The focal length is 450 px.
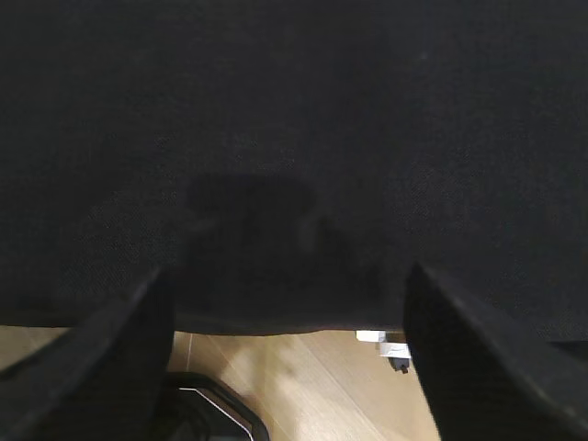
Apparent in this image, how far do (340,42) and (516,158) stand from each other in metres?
0.116

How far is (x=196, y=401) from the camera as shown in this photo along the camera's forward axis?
27.6 centimetres

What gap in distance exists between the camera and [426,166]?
24.0cm

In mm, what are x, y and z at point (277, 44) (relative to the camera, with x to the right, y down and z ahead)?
(-11, -92, 260)

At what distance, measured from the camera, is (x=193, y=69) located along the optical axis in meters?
0.256

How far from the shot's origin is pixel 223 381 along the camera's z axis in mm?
280

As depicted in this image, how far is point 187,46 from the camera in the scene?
0.260 m

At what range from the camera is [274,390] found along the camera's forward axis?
0.279m

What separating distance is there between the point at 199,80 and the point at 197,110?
0.061ft

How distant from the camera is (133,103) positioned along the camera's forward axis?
0.251 meters

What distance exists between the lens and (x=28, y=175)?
24.0 centimetres

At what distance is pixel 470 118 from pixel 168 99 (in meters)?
0.167

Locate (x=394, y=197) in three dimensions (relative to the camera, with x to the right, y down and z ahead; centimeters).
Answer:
(5.1, -0.4, 23.5)

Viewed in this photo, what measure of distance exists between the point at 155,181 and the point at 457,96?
0.170 meters

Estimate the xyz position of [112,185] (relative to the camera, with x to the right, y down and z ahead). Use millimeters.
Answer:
(-96, -10, 238)

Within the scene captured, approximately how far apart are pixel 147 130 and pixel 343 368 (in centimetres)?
18.3

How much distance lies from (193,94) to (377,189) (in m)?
0.114

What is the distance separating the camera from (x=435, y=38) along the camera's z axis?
0.260 metres
